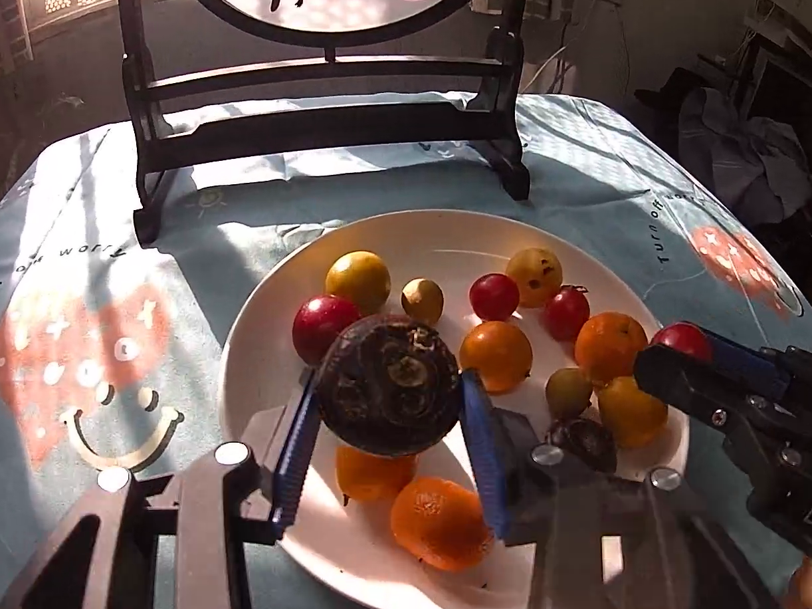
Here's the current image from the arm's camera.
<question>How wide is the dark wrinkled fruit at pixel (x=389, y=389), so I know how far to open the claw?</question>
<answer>Roughly 4.1 cm</answer>
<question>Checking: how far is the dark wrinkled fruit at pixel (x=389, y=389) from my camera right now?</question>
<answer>Roughly 10.6 cm</answer>
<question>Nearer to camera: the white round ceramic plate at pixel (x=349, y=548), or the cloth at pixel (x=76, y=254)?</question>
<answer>The white round ceramic plate</answer>
